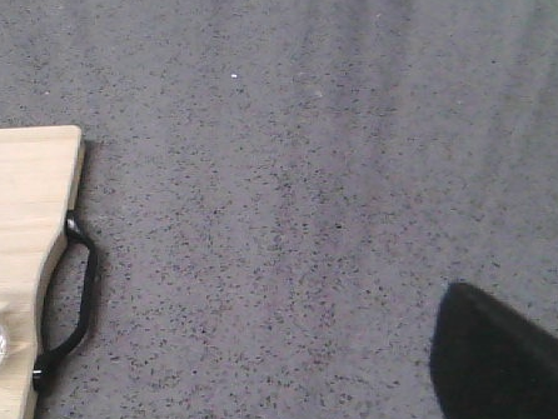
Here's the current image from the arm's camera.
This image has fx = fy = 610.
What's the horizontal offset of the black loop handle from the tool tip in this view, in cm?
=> 7.8 cm to the left.
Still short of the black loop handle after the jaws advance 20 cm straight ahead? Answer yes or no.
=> No.
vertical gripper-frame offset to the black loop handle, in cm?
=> 12.3 cm down.
